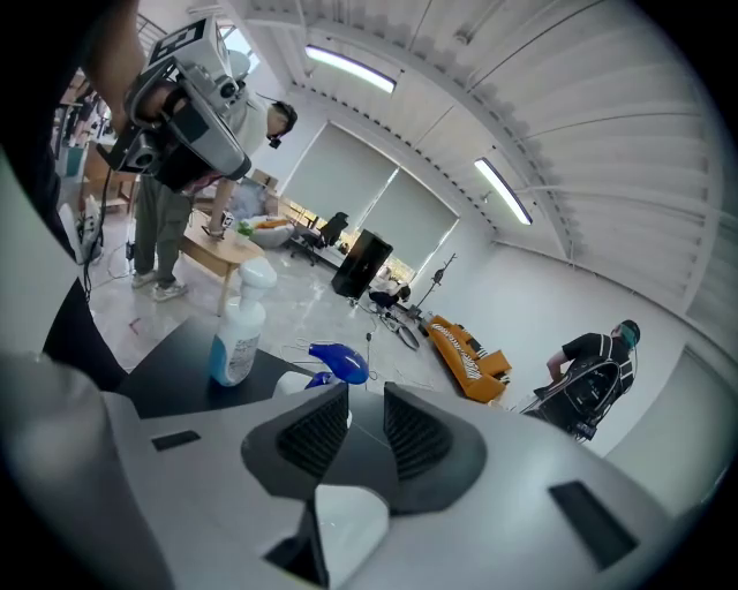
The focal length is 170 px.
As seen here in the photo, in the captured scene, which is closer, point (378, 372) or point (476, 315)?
point (378, 372)

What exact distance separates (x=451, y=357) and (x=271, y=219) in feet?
11.783

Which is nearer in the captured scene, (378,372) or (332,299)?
(378,372)

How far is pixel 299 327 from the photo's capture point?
1545 millimetres

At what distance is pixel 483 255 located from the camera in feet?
12.319

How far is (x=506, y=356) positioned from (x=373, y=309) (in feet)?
7.812

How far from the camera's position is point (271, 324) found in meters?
1.360

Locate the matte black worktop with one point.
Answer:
(174, 360)

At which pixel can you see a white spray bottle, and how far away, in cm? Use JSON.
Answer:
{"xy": [236, 327], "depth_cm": 14.8}

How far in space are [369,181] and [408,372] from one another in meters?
3.474

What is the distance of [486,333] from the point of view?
2.878 metres

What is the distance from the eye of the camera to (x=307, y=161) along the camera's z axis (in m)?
2.855

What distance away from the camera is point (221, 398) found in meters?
0.166

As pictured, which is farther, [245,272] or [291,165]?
[291,165]

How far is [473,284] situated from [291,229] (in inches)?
154.46

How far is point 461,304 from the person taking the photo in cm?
372.0

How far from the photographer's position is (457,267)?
3789mm

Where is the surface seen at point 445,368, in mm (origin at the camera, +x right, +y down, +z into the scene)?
(1315, 1205, 2733)

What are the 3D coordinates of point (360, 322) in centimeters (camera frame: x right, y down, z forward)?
(-11.8, 33.3, 238.1)
